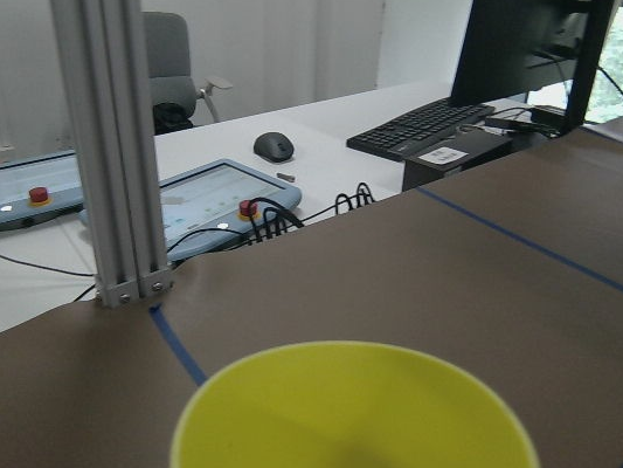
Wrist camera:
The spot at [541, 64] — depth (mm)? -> The depth is 1032 mm.
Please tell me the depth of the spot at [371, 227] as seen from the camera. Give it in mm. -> Around 651 mm.
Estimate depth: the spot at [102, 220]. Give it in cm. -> It's about 46.4 cm away.
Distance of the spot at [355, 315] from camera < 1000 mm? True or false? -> true
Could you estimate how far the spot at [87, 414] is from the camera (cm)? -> 40.0 cm, roughly.
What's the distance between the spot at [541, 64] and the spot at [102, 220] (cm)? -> Looks like 89.2 cm.
